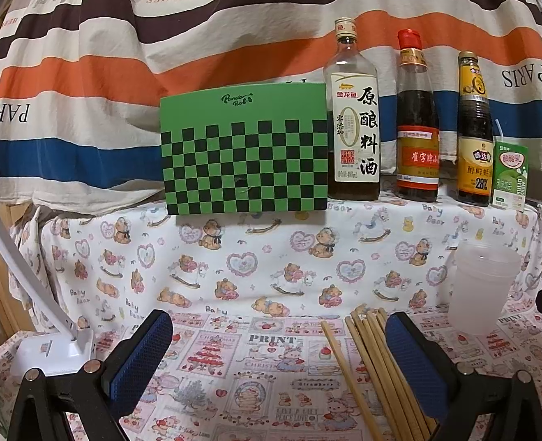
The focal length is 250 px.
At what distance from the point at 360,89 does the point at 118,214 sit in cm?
34.8

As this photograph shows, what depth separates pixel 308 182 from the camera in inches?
9.78

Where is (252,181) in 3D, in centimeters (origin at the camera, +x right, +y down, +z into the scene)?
(-1.8, -3.9, 25.0)

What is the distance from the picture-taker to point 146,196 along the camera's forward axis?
1.126 ft

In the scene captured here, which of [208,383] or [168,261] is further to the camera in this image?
[168,261]

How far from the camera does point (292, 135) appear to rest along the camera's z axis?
9.30 inches

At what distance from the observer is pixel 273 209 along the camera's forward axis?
258mm

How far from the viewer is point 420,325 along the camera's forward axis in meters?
0.259

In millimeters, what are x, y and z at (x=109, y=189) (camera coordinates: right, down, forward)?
(-240, -51, 320)

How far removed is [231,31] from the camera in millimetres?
262

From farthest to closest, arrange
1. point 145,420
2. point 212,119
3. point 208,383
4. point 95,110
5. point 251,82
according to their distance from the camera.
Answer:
point 251,82
point 95,110
point 212,119
point 208,383
point 145,420

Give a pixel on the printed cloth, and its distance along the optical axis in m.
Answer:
[245, 409], 0.167 m

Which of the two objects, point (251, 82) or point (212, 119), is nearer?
point (212, 119)

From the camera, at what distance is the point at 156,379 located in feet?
0.635

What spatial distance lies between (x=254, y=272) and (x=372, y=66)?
0.303 meters

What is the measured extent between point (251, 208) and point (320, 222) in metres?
0.080

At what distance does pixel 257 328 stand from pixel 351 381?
0.134m

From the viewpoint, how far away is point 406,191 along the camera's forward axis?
0.307m
